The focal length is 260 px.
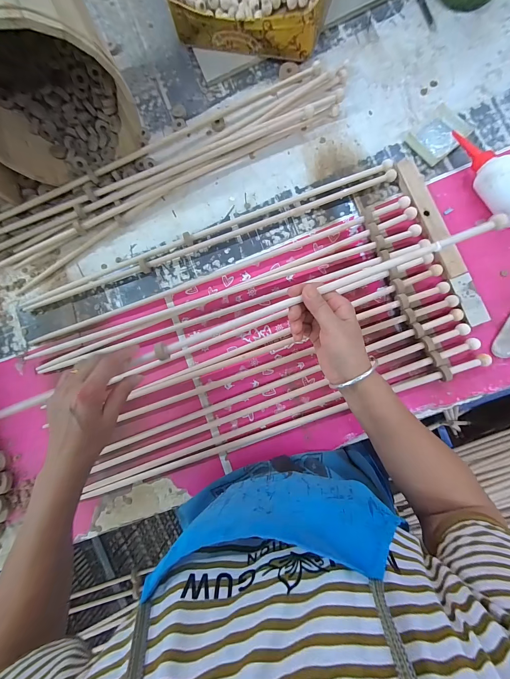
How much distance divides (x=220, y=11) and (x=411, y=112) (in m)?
0.388

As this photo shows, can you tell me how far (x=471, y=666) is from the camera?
151mm

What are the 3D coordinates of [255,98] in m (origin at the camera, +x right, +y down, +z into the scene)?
(0.000, -0.451, 0.496)

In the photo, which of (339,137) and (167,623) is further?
(339,137)

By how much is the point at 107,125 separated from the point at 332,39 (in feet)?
1.450

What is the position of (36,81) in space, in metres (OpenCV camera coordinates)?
(-0.369, -0.437, 0.448)

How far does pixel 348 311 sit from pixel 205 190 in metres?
0.357

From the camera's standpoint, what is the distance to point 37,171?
456 millimetres

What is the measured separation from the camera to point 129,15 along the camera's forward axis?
539 millimetres

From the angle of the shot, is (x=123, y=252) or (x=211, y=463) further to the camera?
(x=123, y=252)

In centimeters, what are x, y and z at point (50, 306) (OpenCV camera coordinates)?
(-39.0, -6.2, 50.4)

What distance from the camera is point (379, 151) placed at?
1.528 ft

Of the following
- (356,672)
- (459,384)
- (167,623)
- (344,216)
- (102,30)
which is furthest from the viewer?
(102,30)

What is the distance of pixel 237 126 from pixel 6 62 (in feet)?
1.235

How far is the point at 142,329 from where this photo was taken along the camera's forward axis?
0.480m

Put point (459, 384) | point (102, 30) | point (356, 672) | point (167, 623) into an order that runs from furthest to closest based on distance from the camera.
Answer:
point (102, 30), point (459, 384), point (167, 623), point (356, 672)

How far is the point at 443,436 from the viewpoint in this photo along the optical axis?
2.085 ft

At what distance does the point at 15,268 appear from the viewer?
20.04 inches

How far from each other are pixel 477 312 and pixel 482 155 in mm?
243

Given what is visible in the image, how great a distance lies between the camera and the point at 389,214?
1.472ft

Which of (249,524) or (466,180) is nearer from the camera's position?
(249,524)

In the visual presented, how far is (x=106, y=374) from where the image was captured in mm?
312

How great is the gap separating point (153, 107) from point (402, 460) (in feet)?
2.396
